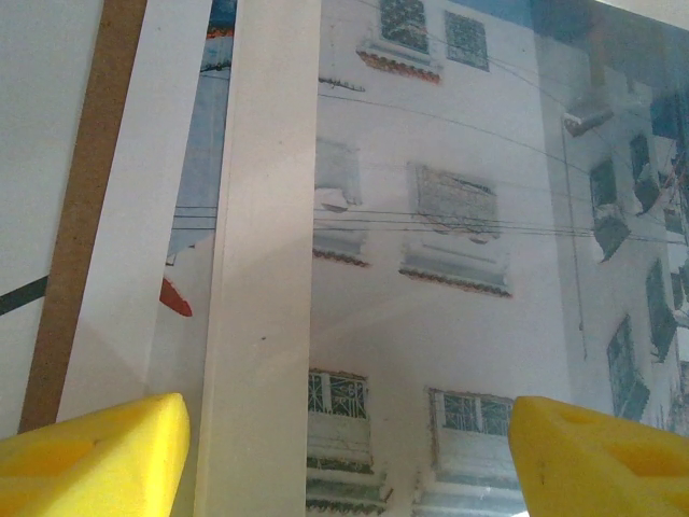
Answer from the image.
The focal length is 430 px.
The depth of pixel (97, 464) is 6 centimetres.
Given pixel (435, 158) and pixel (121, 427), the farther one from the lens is pixel (435, 158).
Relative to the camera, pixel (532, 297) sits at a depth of 13 centimetres.
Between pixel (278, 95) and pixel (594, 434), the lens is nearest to pixel (594, 434).
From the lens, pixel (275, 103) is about 12 centimetres away.
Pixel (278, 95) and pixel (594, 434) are 11 centimetres apart.
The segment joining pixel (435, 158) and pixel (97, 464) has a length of 12 centimetres.
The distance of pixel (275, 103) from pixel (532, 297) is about 10 centimetres.
